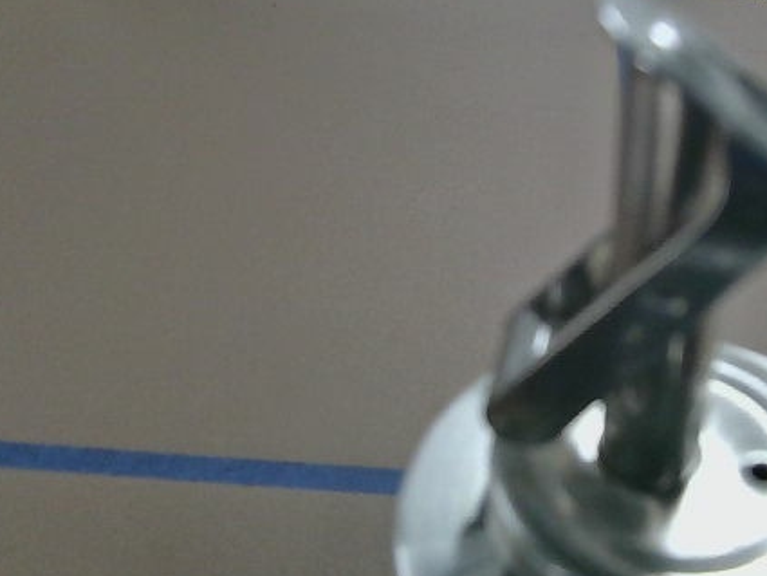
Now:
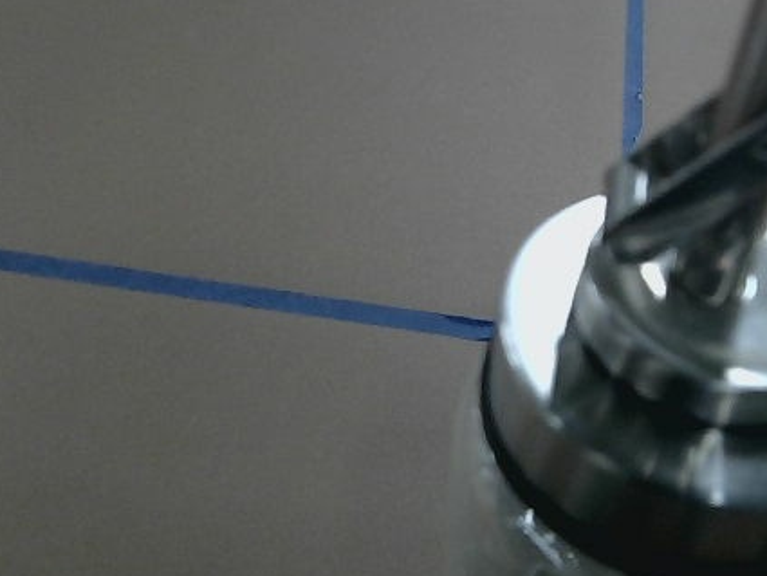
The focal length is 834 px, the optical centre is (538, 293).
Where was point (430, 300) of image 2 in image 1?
hidden
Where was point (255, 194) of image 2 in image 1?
[244, 345]
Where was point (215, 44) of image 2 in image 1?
[192, 170]
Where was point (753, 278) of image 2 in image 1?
moved
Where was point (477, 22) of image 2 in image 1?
[466, 120]
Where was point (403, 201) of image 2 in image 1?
[403, 338]
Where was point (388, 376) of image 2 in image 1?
hidden
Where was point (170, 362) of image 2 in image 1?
[162, 563]
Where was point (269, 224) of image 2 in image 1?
[261, 381]
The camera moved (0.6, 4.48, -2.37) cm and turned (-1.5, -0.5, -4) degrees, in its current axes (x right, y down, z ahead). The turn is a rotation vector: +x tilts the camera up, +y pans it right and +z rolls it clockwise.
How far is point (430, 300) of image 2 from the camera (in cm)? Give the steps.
In image 1: hidden, so can't triangulate
Depth ≈ 31.7 cm
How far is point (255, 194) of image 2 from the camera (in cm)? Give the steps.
In image 1: (244, 345)
Lens distortion: small
Without the rotation = (244, 345) rotated by (1.5, 0.5, 4) degrees = (250, 303)
Parallax in y = 303 − 194 = 109 px
Pixels from centre = 303 − 293 = 10 px
Depth = (focal length × move down − pixels from centre × move ahead) ÷ parallax = (834 × 4.48 − 10 × (-2.37)) ÷ 109 = (3736.32 − (-23.7)) ÷ 109 = 3760.02 ÷ 109 = 34.5 cm
